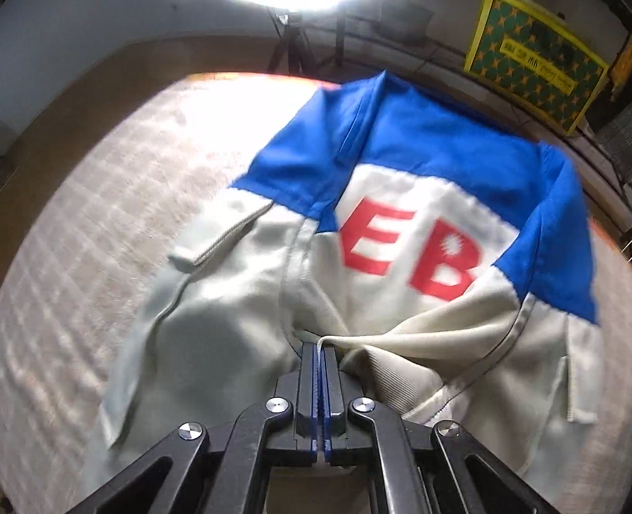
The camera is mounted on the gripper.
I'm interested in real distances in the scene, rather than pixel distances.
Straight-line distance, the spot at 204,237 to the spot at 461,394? About 15.2 centimeters, straight-line.
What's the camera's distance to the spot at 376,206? Close to 16.8 centimeters.
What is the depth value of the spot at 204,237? Maybe 13.7 centimeters.
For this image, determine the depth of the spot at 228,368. Depth: 10.6 centimeters.
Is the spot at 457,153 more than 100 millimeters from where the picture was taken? Yes
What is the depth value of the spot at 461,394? That's 10.9 centimeters.
